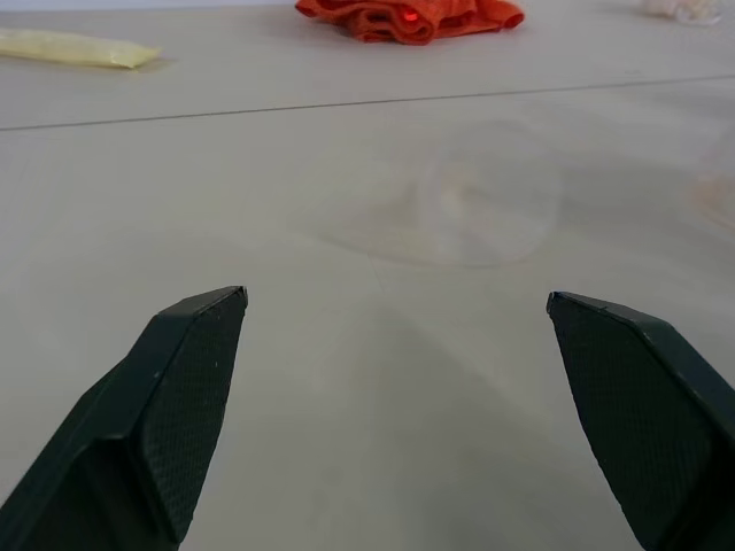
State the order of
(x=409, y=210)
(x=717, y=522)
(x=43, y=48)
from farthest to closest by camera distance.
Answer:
(x=43, y=48) → (x=409, y=210) → (x=717, y=522)

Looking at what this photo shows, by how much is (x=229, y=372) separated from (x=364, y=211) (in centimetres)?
13.4

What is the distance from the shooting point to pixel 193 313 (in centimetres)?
7.3

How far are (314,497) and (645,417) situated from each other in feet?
0.230

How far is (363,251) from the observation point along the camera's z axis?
0.612 feet

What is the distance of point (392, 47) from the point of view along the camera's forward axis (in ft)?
1.453

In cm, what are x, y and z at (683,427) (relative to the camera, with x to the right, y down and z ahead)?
(4.4, 2.1, 6.1)

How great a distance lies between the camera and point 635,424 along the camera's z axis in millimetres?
69

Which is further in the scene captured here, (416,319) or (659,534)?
(416,319)

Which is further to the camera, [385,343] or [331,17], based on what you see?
[331,17]

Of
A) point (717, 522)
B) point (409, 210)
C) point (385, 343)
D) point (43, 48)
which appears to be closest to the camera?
point (717, 522)

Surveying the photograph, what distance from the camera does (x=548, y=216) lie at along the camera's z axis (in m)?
0.211

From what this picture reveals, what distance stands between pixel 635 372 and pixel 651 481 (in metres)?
0.016

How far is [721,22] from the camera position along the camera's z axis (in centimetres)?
59.0

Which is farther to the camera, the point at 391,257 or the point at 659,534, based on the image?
the point at 391,257

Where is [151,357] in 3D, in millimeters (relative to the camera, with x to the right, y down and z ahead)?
(-31, 12, 65)

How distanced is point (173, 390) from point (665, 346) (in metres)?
0.074

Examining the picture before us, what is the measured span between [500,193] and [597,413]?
163 millimetres

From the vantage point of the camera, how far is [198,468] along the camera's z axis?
7.2cm

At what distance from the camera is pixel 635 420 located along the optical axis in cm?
6.9

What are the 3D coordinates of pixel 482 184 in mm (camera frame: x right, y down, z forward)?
(61, -49, 233)

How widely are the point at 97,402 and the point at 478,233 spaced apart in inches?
6.62

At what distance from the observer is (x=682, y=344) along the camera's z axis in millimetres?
70
